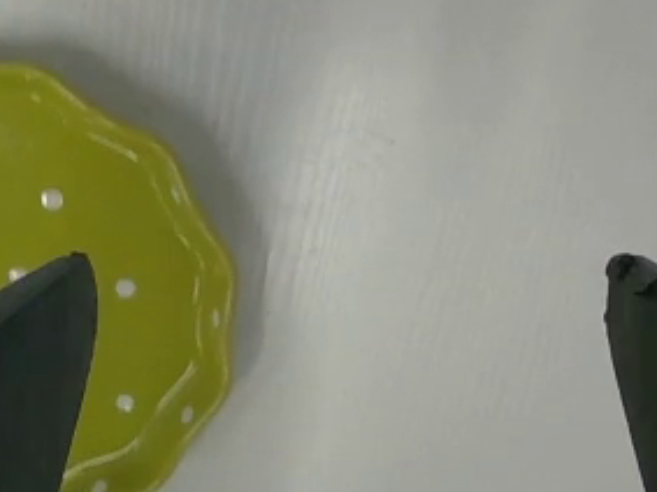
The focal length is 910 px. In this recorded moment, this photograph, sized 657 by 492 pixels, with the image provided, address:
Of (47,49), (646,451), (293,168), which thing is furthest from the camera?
(293,168)

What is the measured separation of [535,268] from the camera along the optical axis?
14.39 inches

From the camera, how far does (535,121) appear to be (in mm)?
342

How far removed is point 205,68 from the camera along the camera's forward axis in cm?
32.7

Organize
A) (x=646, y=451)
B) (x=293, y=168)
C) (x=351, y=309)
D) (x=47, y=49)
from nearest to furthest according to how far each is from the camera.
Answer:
(x=646, y=451)
(x=47, y=49)
(x=293, y=168)
(x=351, y=309)

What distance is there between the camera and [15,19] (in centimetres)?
31.6

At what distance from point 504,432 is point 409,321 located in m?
0.07

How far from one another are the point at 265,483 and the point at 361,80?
0.586 feet

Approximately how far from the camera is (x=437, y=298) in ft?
1.21

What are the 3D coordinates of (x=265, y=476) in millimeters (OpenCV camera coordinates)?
(-26, 97, 395)

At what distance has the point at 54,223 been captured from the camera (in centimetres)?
33.8

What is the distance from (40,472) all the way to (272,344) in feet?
0.80

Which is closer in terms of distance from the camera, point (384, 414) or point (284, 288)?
point (284, 288)

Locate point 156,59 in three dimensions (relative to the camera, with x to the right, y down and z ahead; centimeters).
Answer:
(-6.2, -6.8, 32.5)

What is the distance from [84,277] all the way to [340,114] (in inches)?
7.93

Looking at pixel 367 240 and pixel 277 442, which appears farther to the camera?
pixel 277 442

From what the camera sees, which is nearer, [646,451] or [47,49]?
[646,451]

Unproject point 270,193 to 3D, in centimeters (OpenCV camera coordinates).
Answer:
(-2.2, -2.0, 34.6)

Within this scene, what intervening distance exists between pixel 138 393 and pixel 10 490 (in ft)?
0.82

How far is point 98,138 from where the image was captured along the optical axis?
32.1cm

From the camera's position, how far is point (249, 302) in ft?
1.19

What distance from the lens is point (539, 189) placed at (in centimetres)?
35.3
